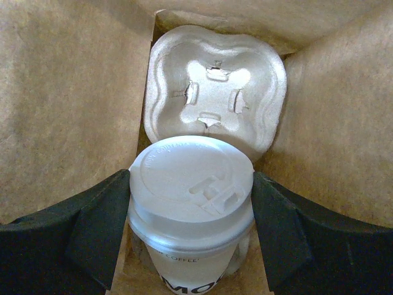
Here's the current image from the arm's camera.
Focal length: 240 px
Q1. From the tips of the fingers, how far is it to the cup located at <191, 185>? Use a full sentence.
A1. The Euclidean distance from the gripper fingertips to the cup located at <191, 185> is 1.4 centimetres.

